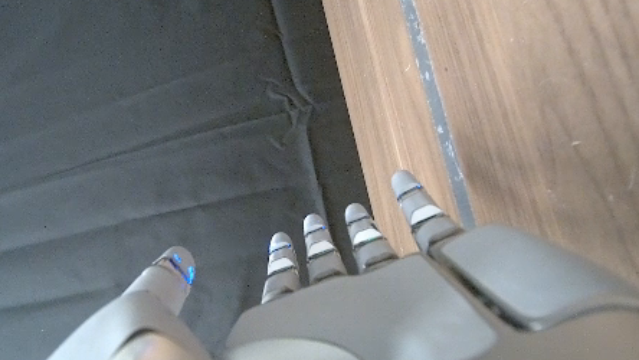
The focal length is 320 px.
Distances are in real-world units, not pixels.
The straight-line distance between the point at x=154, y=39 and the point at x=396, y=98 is 41.8 centimetres.
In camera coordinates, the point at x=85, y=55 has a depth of 49.9 centimetres.
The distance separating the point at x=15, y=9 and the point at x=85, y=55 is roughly 16.8 centimetres.
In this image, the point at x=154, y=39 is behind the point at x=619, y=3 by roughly 39.2 centimetres.
